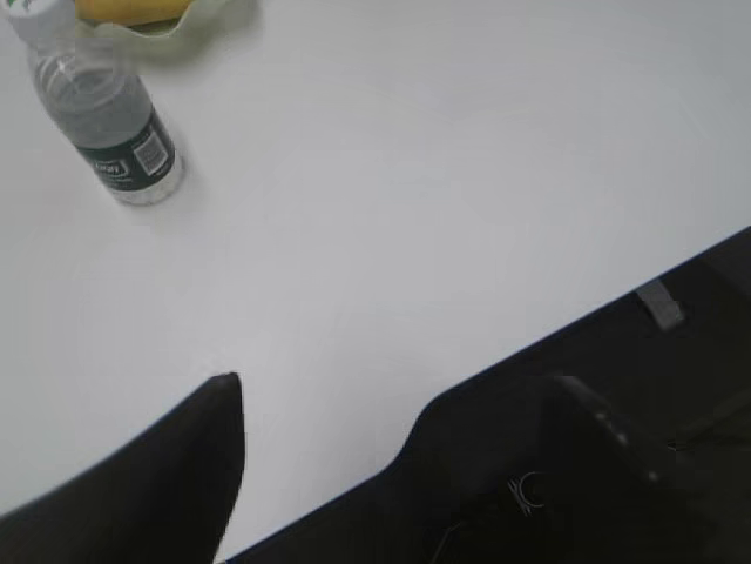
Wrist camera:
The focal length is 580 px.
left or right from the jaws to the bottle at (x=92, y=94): left
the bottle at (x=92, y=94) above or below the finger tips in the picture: above
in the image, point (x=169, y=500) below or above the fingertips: below
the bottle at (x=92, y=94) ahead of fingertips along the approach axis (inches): 9.7
